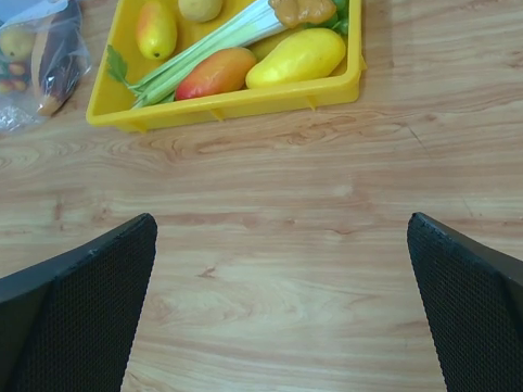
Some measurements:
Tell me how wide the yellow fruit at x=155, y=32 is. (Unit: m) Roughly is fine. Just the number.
0.06
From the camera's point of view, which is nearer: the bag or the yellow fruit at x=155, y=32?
yellow fruit
